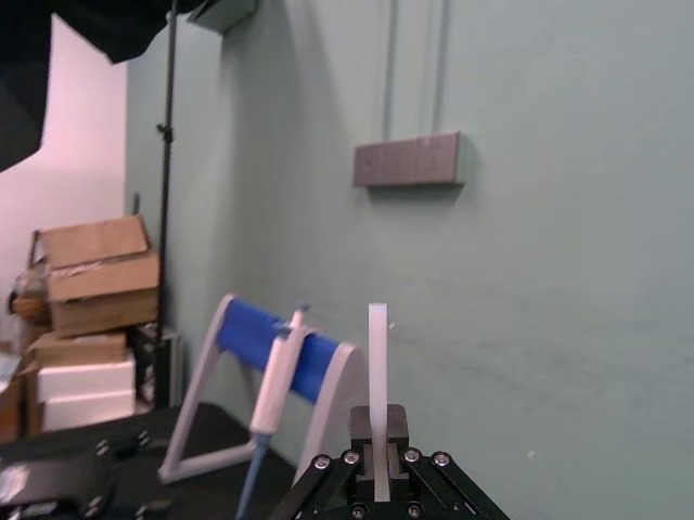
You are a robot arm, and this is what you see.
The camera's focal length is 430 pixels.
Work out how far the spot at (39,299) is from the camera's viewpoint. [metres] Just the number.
1.887
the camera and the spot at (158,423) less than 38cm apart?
No
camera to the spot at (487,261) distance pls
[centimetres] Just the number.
73.0
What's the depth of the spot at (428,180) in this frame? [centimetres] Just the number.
77.5
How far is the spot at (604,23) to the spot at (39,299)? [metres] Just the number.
2.227
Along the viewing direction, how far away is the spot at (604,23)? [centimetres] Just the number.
59.9
